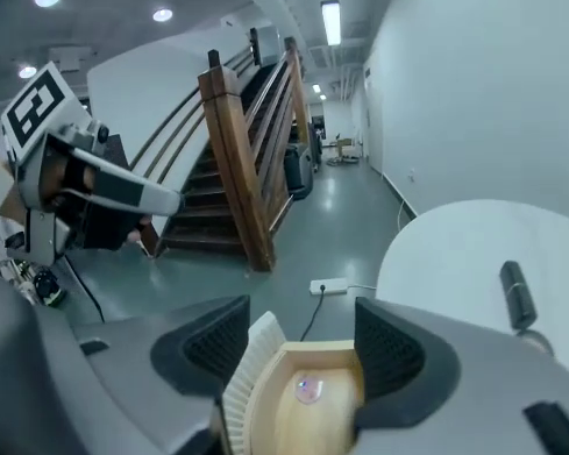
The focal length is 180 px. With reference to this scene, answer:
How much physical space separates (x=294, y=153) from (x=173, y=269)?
186.1cm

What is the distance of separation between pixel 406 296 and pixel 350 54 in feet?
14.70

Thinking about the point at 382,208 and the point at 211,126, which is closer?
the point at 211,126

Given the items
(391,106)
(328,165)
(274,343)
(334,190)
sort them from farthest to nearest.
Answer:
(328,165), (334,190), (391,106), (274,343)

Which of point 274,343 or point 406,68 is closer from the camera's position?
point 274,343

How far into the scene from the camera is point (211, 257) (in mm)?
1617

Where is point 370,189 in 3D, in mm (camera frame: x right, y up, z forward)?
(1228, 542, 2295)

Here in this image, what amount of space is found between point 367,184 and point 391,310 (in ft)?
9.11

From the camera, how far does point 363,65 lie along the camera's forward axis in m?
2.54

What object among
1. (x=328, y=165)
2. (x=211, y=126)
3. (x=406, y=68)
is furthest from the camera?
(x=328, y=165)

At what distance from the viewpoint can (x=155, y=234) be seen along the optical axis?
1778 mm

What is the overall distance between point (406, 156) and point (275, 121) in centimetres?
140.8

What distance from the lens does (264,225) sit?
1.19 metres

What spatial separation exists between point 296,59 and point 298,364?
10.604ft

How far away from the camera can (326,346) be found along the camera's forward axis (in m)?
0.25

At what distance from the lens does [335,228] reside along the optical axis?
5.358 feet

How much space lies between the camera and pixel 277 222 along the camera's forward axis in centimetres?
181.0

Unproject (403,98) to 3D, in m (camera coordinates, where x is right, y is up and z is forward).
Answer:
(1.140, 1.257, 1.226)

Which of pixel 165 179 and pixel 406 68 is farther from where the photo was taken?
pixel 165 179

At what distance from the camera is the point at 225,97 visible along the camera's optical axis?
734 mm

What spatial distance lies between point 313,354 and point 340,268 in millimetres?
1013

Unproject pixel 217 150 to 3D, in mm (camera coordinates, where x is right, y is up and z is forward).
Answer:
(-379, 416, 896)

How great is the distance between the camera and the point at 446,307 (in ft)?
0.41
